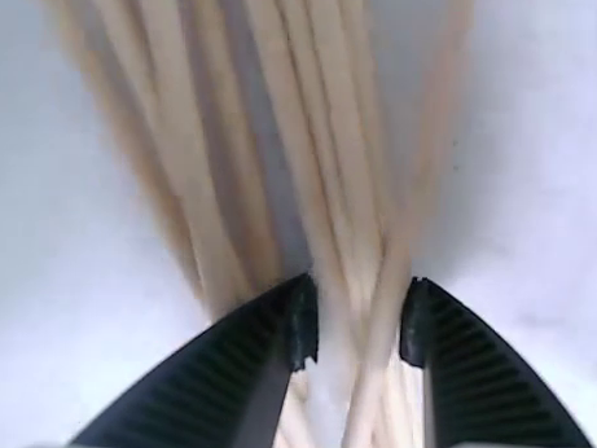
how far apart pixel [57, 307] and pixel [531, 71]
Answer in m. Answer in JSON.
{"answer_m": 0.112}
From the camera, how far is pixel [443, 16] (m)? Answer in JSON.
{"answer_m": 0.112}
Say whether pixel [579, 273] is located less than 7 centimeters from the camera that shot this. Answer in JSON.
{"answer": false}
